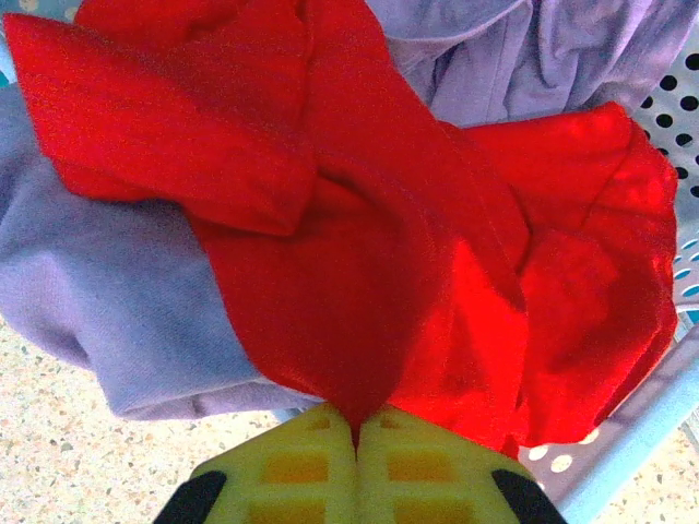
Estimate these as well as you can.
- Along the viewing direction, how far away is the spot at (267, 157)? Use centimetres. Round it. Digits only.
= 11
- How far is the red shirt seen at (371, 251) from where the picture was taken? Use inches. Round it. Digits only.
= 5
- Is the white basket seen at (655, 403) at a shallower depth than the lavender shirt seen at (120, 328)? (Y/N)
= N.
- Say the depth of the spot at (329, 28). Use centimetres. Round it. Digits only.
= 21
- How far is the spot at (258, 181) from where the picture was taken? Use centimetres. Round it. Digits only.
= 11
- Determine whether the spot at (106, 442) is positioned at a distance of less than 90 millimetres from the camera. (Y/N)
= N.
